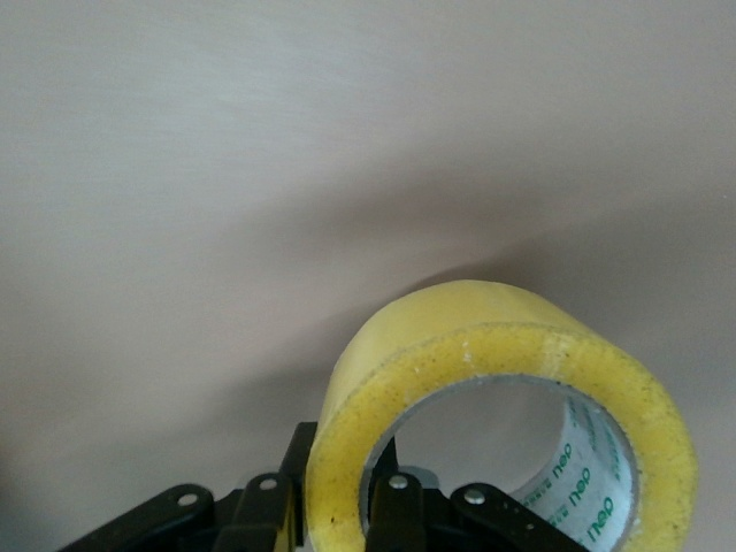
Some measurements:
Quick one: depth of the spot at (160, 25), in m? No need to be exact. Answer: 0.16
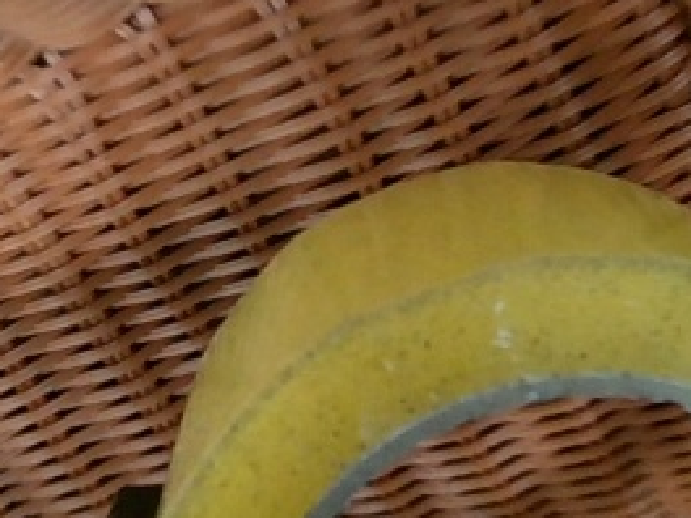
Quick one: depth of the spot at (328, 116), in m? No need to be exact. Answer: 0.20
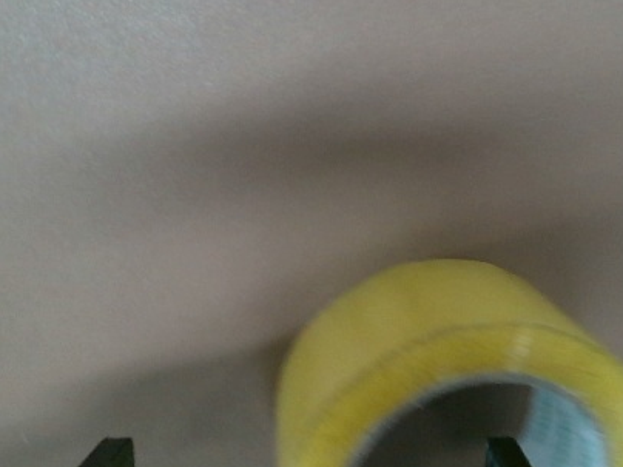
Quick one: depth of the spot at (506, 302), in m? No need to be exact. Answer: 0.15
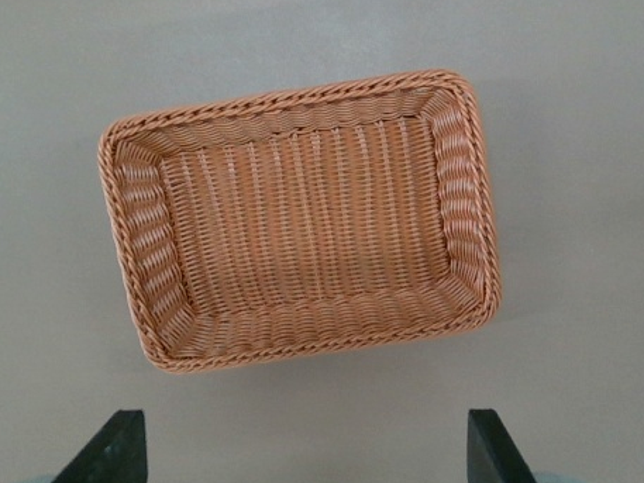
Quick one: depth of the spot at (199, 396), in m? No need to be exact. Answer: 0.59
